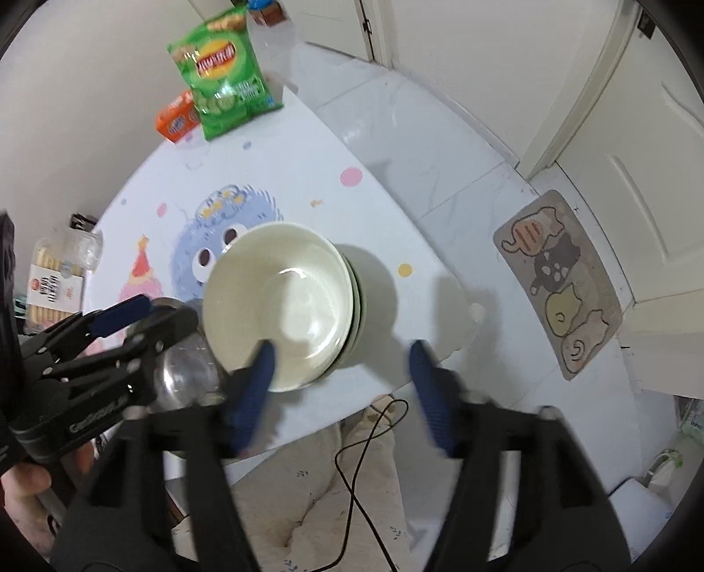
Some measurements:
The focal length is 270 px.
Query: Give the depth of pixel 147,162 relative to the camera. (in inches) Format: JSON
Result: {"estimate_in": 15.3}
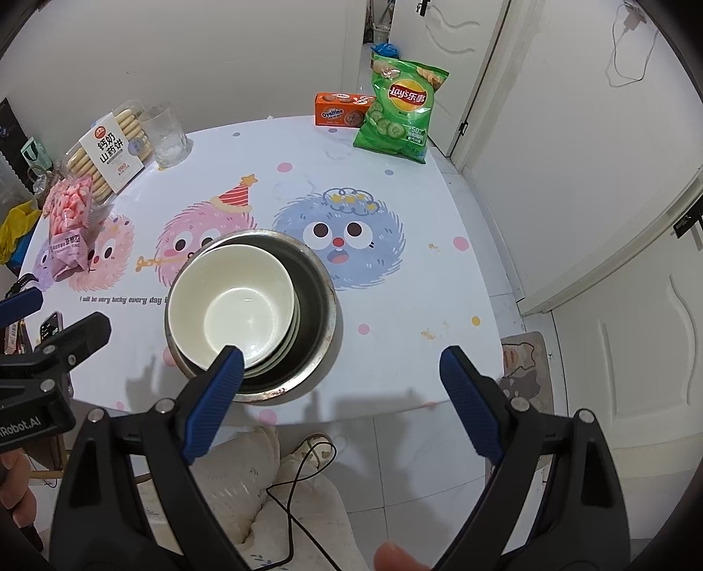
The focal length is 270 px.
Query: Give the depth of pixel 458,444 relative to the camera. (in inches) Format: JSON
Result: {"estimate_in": 32.3}
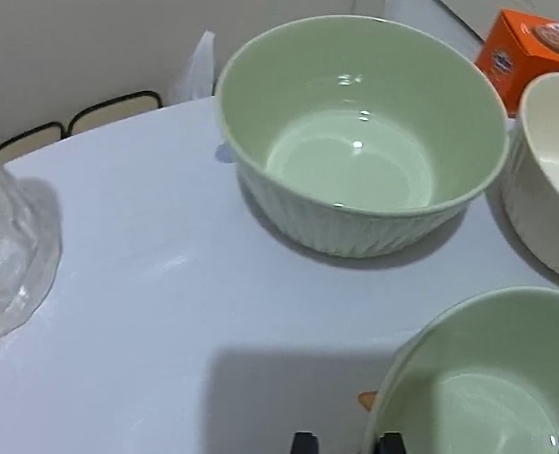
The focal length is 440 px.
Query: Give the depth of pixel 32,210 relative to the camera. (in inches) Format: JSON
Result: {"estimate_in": 7.4}
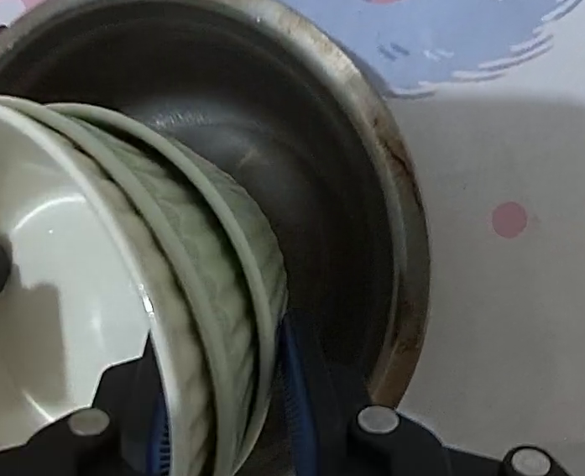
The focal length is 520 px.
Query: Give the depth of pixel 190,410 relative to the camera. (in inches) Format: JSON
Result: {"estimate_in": 3.1}
